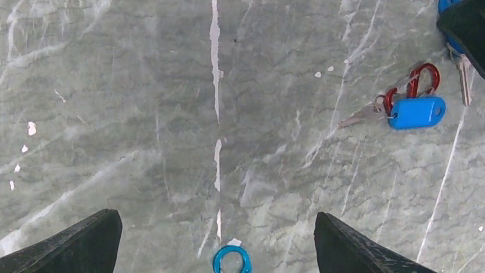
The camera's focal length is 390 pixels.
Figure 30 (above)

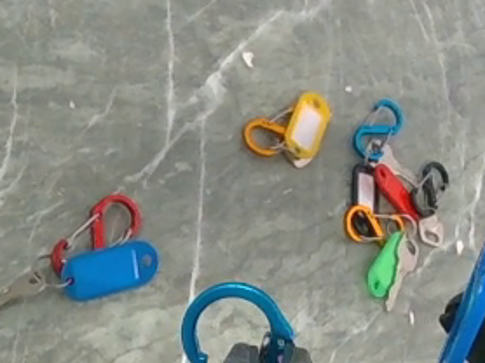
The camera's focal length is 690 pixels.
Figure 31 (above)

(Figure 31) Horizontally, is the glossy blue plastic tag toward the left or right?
Left
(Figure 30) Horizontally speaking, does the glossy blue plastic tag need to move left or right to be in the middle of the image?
Left
